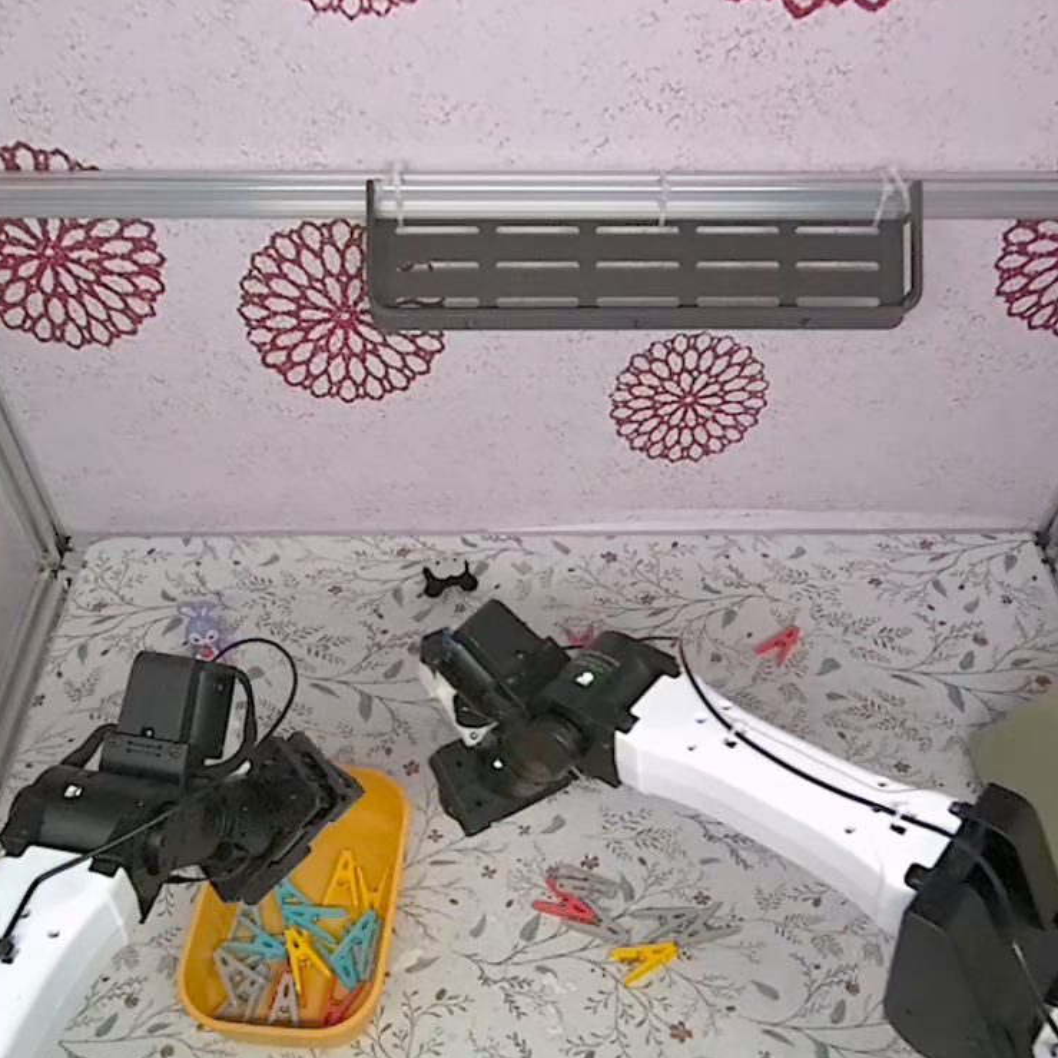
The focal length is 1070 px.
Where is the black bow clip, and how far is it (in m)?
(467, 580), 1.199 m
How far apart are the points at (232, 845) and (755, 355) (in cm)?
75.4
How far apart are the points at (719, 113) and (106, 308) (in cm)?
60.7
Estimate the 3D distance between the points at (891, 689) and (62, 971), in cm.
87.7
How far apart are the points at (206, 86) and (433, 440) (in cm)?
41.7
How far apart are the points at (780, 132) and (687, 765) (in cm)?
63.5
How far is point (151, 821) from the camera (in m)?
0.54
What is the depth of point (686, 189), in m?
0.94
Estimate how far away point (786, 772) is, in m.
0.56
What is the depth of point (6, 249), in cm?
100.5
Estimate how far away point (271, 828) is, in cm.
69.2
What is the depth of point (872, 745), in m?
1.06
